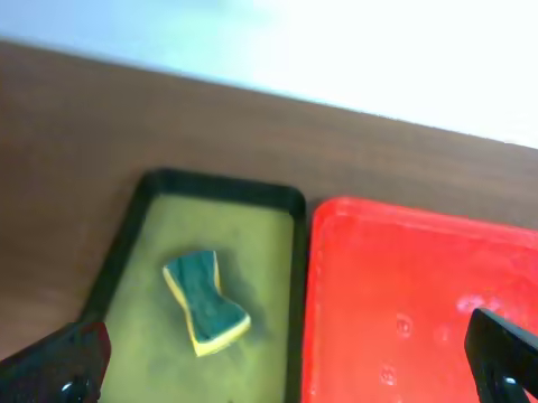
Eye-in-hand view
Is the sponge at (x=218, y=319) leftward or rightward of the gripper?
That's left.

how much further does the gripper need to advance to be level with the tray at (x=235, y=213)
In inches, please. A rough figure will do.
About 12in.

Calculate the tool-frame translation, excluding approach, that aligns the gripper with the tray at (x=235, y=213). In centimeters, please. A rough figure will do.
It's 6cm left and 13cm down in the gripper's frame.

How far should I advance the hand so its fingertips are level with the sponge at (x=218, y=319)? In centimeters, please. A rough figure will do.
17cm along the approach axis.

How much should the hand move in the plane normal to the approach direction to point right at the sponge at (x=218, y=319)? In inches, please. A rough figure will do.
Move 2in left and 6in down.

